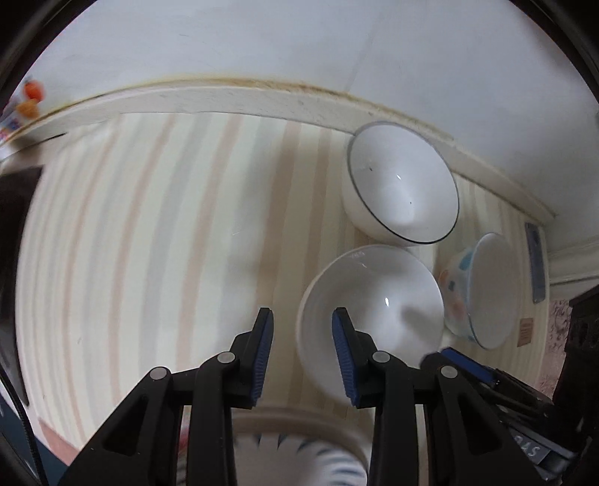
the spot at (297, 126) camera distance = 23.1 centimetres.
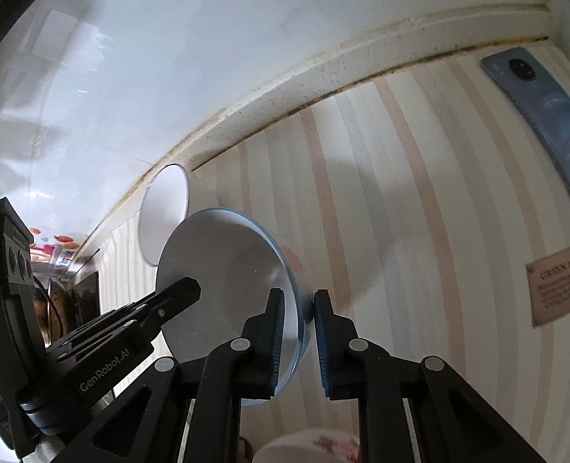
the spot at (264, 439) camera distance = 20.0 centimetres.
